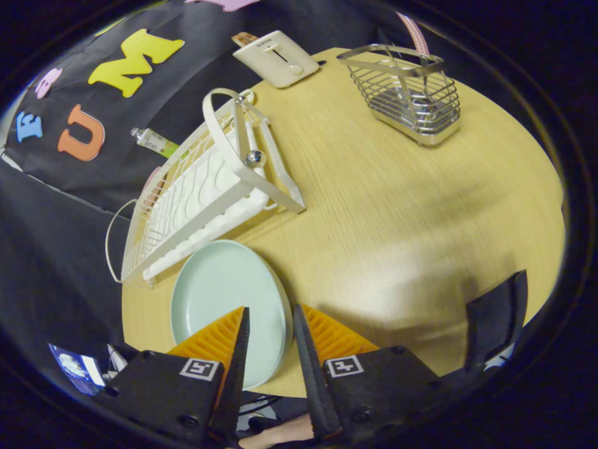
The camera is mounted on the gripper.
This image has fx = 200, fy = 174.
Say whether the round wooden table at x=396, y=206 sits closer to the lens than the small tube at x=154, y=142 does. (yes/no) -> yes
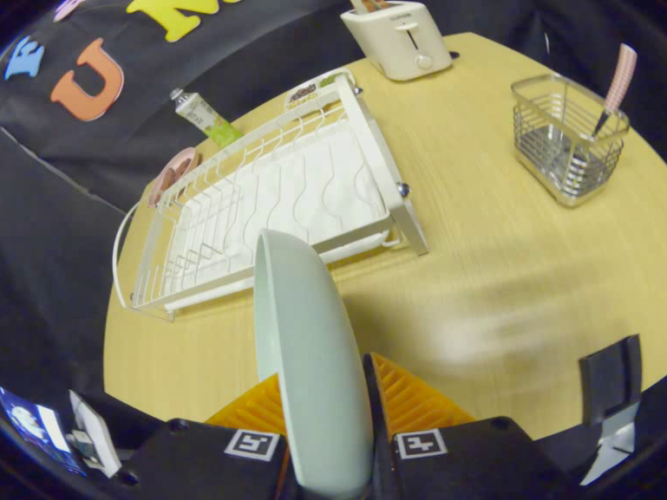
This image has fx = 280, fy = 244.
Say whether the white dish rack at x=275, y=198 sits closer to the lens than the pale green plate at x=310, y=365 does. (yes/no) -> no
